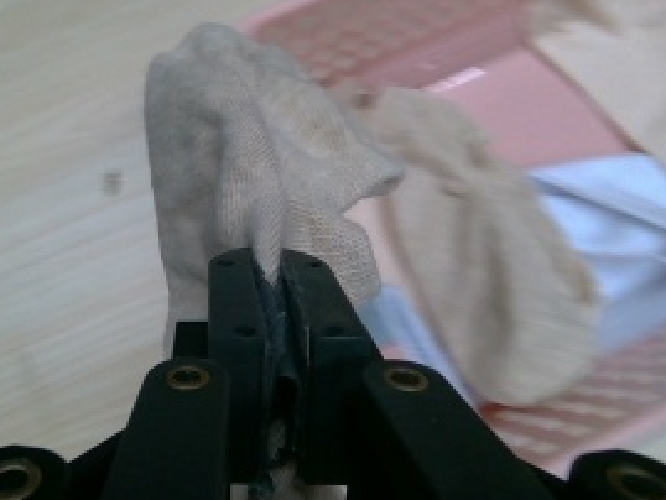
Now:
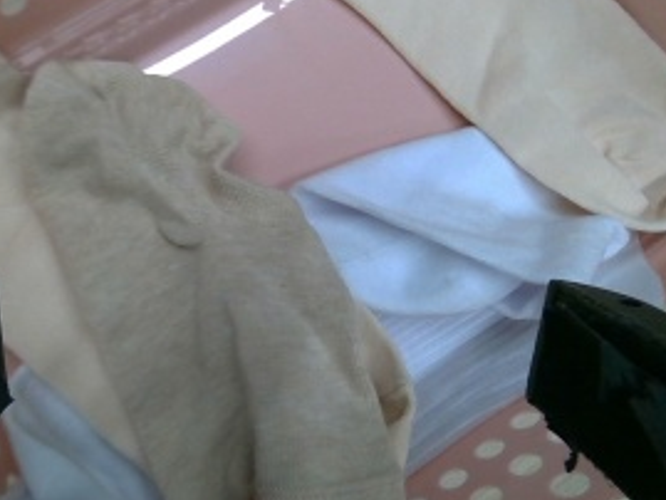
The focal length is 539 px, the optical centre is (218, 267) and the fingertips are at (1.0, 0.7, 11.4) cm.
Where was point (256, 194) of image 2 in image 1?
[504, 169]
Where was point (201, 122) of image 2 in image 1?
[469, 127]
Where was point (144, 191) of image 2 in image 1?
[436, 161]
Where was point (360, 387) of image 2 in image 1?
[565, 281]
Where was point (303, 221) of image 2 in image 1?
[529, 188]
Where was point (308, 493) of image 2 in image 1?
[539, 318]
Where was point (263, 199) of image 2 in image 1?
[508, 172]
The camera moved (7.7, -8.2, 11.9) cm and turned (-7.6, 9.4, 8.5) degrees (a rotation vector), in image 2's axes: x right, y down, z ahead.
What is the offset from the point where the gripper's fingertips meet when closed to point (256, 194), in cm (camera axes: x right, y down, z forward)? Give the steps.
Match in image 1: (504, 169)
Lens distortion: small
Without the rotation = (504, 169) rotated by (7.6, -9.4, -8.5) degrees = (386, 68)
Parallax in x = 386 − 256 = 130 px
Pixels from centre = 386 − 218 = 168 px
Depth = (focal length × move right − pixels from centre × move ahead) ÷ parallax = (539 × 7.7 − 168 × 11.9) ÷ 130 = (4150.3 − 1999.2) ÷ 130 = 2151.1 ÷ 130 = 16.5 cm
Right of the camera = (x − centre x) × depth ÷ focal length = (256 − 218) × 16.5 ÷ 539 = 1.2 cm
Down from the camera = (y − centre y) × depth ÷ focal length = (194 − 267) × 16.5 ÷ 539 = -2.2 cm
Offset = (right, down, depth) − fingertips = (1.2, -2.2, 16.5) − (1.0, 0.7, 11.4) = (0.2, -2.9, 5.1) cm
Between the fingers? no
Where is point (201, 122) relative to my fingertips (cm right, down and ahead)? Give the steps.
Match in image 1: (469, 127)
Lens distortion: small
Without the rotation = (469, 127) rotated by (7.6, -9.4, -8.5) degrees = (350, 29)
Parallax in x = 350 − 201 = 149 px
Pixels from centre = 350 − 218 = 132 px
Depth = (focal length × move right − pixels from centre × move ahead) ÷ parallax = (539 × 7.7 − 132 × 11.9) ÷ 149 = (4150.3 − 1570.8) ÷ 149 = 2579.5 ÷ 149 = 17.3 cm
Right of the camera = (x − centre x) × depth ÷ focal length = (201 − 218) × 17.3 ÷ 539 = -0.5 cm
Down from the camera = (y − centre y) × depth ÷ focal length = (122 − 267) × 17.3 ÷ 539 = -4.7 cm
Offset = (right, down, depth) − fingertips = (-0.5, -4.7, 17.3) − (1.0, 0.7, 11.4) = (-1.5, -5.4, 5.9) cm
Between the fingers? no
